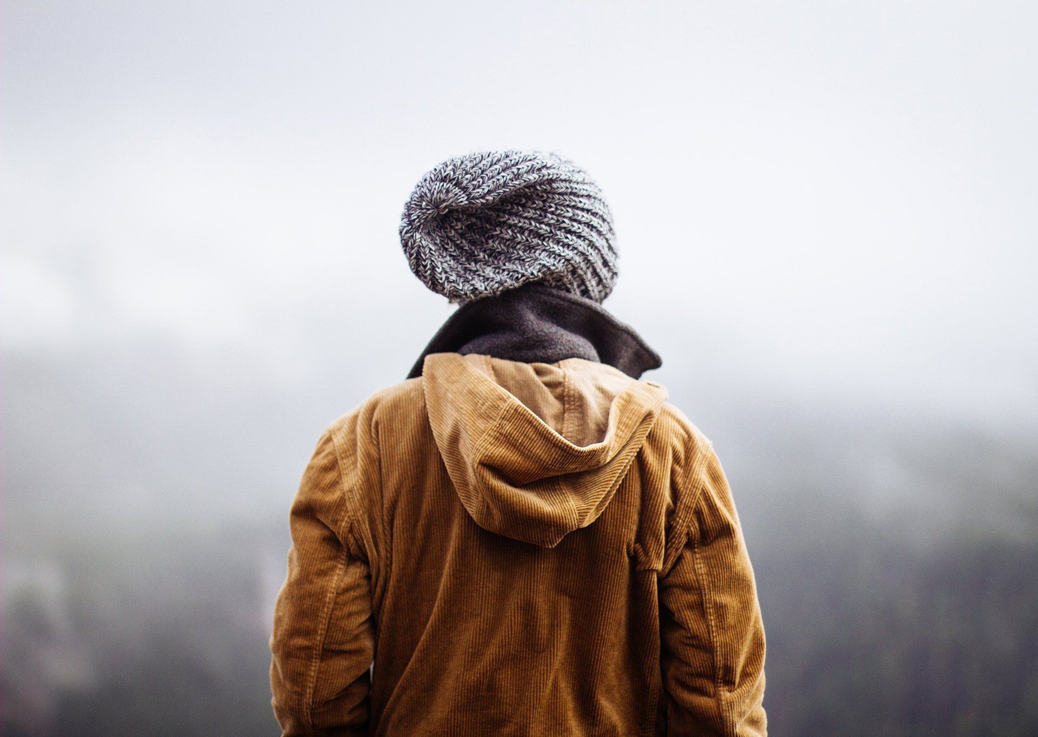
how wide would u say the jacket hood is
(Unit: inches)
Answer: 7.9in
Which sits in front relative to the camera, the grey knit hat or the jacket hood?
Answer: the jacket hood
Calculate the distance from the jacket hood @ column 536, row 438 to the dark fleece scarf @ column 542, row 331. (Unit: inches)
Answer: 5.5in
